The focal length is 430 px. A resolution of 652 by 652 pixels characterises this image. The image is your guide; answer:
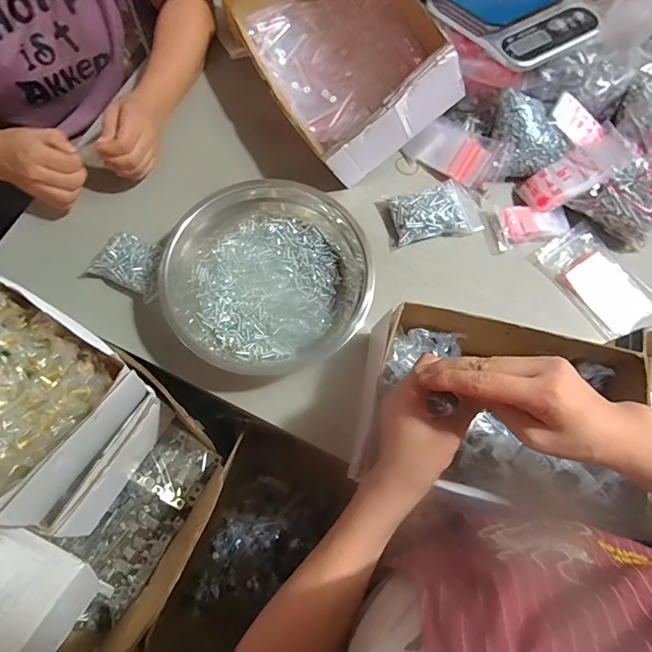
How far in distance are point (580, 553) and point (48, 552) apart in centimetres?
51.4

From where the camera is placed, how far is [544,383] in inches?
12.29

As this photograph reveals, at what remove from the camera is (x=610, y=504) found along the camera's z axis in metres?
0.43

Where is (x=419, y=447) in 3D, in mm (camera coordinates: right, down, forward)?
(80, 106, 374)

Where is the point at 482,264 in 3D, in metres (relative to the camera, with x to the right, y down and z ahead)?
(0.216, -0.085, 0.615)

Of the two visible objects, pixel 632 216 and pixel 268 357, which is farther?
pixel 632 216

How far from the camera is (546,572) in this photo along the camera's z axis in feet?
0.90

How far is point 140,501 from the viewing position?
591 millimetres

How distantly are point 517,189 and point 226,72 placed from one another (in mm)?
489

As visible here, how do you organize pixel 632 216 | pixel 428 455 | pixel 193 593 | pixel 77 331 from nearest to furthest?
pixel 428 455 < pixel 77 331 < pixel 632 216 < pixel 193 593

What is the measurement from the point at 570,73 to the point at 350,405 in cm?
52.8

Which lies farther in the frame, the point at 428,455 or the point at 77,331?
the point at 77,331

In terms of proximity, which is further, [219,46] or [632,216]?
[219,46]

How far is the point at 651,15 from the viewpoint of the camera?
54.7 cm

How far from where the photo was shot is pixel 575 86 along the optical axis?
606mm

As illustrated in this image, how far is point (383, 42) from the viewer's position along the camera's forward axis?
61.7 cm

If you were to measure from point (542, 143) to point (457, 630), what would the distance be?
0.60 metres

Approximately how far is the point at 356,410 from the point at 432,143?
0.40 m

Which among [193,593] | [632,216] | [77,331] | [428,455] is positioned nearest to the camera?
[428,455]

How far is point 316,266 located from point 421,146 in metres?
0.25

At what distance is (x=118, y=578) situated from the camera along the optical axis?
1.819 ft

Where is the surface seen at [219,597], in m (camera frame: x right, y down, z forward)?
(-0.177, 0.446, 0.686)

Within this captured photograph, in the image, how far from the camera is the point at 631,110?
0.61 metres
